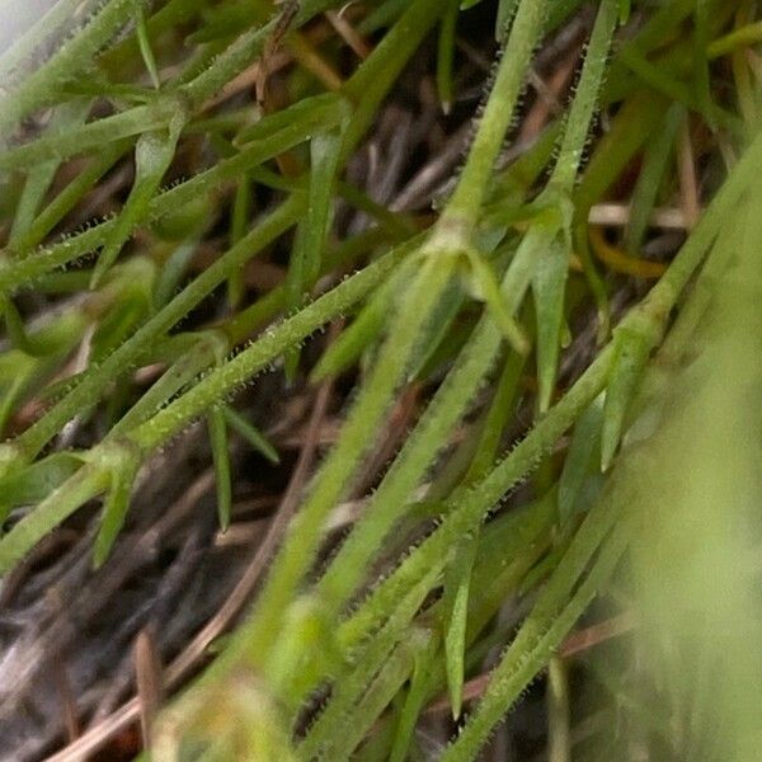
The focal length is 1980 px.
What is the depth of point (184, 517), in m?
0.100
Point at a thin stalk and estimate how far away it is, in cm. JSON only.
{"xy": [154, 329], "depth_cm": 7.8}
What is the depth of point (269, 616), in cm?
5.5
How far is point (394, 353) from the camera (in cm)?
5.8
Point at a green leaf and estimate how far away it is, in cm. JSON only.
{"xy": [311, 227], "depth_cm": 8.1}
